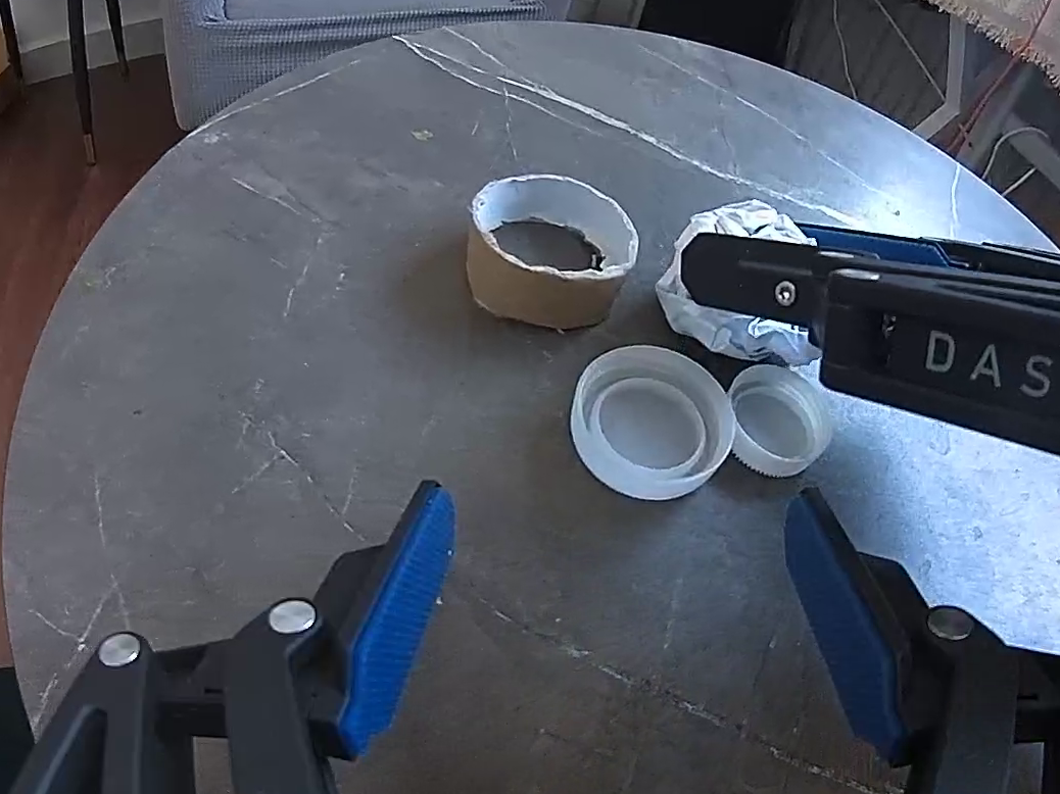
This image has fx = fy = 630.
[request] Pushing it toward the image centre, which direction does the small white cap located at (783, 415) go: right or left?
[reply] left
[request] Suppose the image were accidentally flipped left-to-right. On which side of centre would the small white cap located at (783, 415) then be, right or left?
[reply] left
